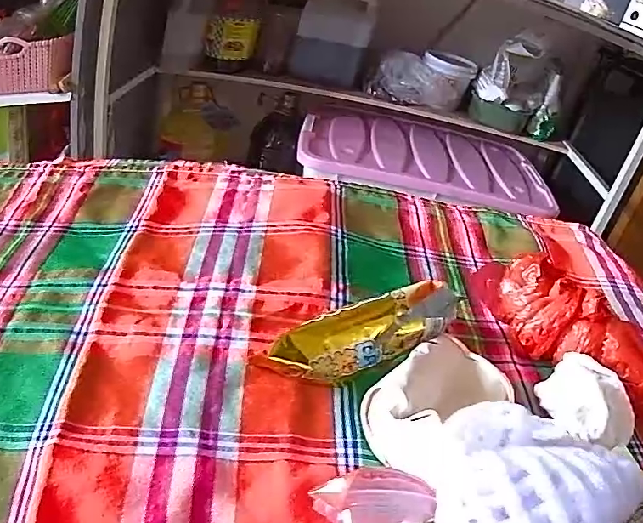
How far is point (82, 127) from where the picture was taken? Use centimetres.
89.5cm.

Range to point (374, 405)? Use centimetres.
20.3cm.

Report the point-to-point distance between point (333, 277) and point (176, 226). Use centimetres.
11.2cm.

How far into the scene is point (126, 518), counting from the camera? Use centimetres.
16.9cm.

distance from camera to point (431, 111)? Use centimetres.
114.6cm.

Do you think point (433, 179) or point (333, 277) is closer to the camera?
Point (333, 277).

